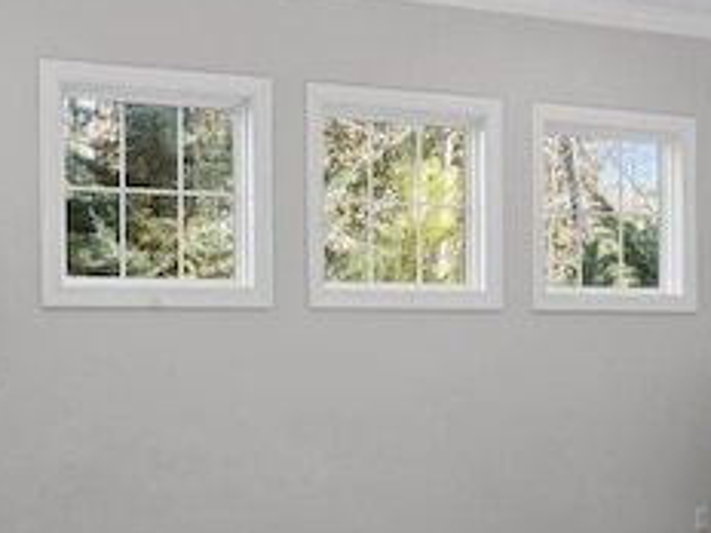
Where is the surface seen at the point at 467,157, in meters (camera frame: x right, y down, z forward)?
(0.55, -0.53, 6.20)

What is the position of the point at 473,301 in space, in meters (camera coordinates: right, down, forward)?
(0.57, 0.17, 6.03)

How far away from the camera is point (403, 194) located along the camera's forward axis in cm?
605

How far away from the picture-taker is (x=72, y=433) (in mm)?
5122

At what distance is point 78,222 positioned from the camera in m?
5.34

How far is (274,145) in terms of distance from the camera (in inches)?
222

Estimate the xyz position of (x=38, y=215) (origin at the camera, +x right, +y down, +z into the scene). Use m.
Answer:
(-1.29, -0.20, 5.14)

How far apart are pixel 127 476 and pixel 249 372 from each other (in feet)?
2.31

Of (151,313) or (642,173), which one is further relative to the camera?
(642,173)

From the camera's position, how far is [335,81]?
5.81 m

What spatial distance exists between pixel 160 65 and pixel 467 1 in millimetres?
1585

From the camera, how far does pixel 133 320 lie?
5.28 m

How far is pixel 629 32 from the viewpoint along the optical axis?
6.59m

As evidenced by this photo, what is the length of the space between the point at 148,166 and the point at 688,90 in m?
2.96

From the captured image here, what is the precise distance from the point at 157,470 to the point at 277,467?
55 centimetres

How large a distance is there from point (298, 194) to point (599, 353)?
5.90 ft

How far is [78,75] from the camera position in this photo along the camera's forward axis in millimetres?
5283

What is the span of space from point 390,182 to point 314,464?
1.40 m

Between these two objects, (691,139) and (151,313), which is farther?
(691,139)

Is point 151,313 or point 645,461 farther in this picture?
point 645,461

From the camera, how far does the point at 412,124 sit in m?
6.08
